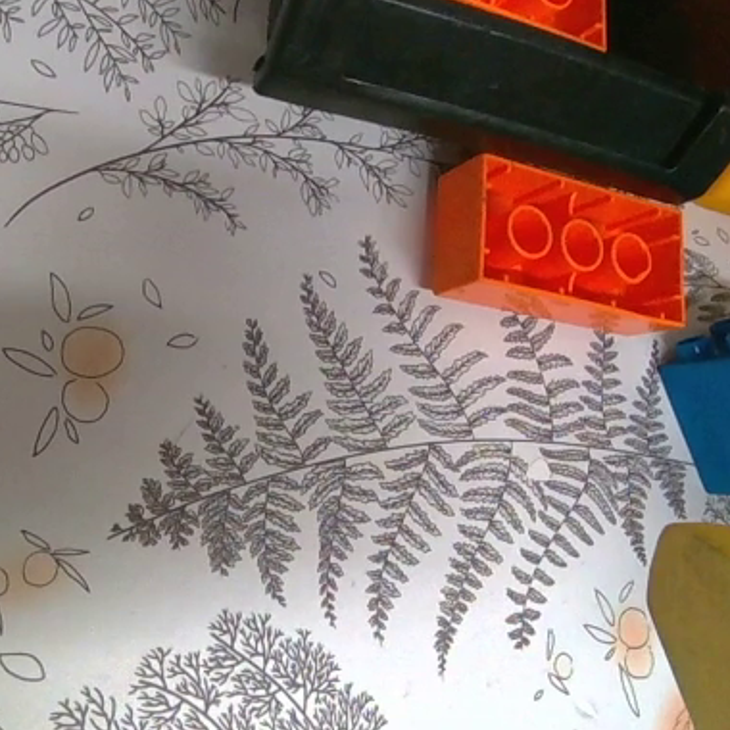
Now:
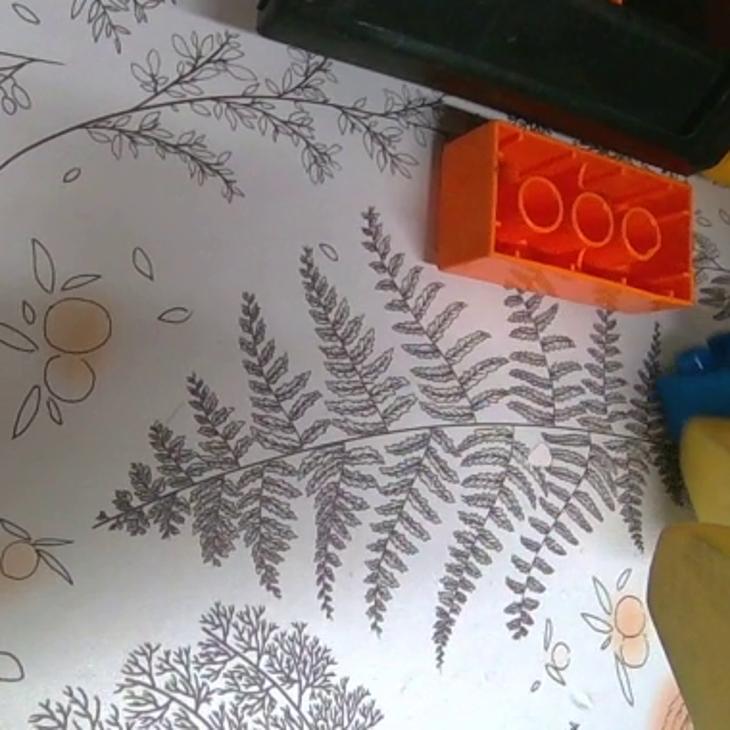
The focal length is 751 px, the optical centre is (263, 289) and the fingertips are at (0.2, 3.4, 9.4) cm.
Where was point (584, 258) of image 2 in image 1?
[575, 282]
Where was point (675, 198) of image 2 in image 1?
[665, 224]
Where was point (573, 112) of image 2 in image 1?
[557, 150]
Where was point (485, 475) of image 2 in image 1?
[483, 489]
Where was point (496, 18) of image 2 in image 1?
[478, 68]
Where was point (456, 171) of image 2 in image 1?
[449, 201]
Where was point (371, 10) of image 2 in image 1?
[358, 67]
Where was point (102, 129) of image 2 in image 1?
[113, 171]
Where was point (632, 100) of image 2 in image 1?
[615, 135]
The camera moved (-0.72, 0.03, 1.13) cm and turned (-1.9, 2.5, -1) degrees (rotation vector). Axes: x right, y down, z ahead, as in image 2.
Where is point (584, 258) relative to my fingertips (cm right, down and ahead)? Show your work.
Same point in image 1: (575, 282)
Lens distortion: small
With the camera's turn undone = (575, 282) rotated by (1.9, -2.5, 1) degrees = (538, 262)
Shift in x = 538 − 584 = -46 px
Pixels from centre = 538 − 263 = 275 px
Depth = (focal length × move right − pixels from centre × move ahead) / shift = (751 × (-0.72) − 275 × 1.13) / (-46) = (-540.72 − 310.75) / (-46) = -851.47 / (-46) = 18.5 cm
Right of the camera = (x − centre x) × depth / focal length = (584 − 263) × 18.5 / 751 = 7.9 cm
Down from the camera = (y − centre y) × depth / focal length = (258 − 289) × 18.5 / 751 = -0.8 cm
From the fingertips = (right, down, depth) − fingertips = (7.9, -0.8, 18.5) − (0.2, 3.4, 9.4) = (7.7, -4.2, 9.1) cm
Between the fingers? no
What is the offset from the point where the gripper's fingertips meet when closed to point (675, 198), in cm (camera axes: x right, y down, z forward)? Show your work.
Same point in image 1: (665, 224)
Lens distortion: small
With the camera's turn undone = (665, 224) rotated by (1.9, -2.5, 1) degrees = (626, 207)
Shift in x = 626 − 675 = -49 px
Pixels from centre = 626 − 263 = 363 px
Depth = (focal length × move right − pixels from centre × move ahead) / shift = (751 × (-0.72) − 363 × 1.13) / (-49) = (-540.72 − 410.19) / (-49) = -950.91 / (-49) = 19.4 cm
Right of the camera = (x − centre x) × depth / focal length = (675 − 263) × 19.4 / 751 = 10.6 cm
Down from the camera = (y − centre y) × depth / focal length = (198 − 289) × 19.4 / 751 = -2.4 cm
From the fingertips = (right, down, depth) − fingertips = (10.6, -2.4, 19.4) − (0.2, 3.4, 9.4) = (10.4, -5.8, 10.0) cm
Between the fingers? no
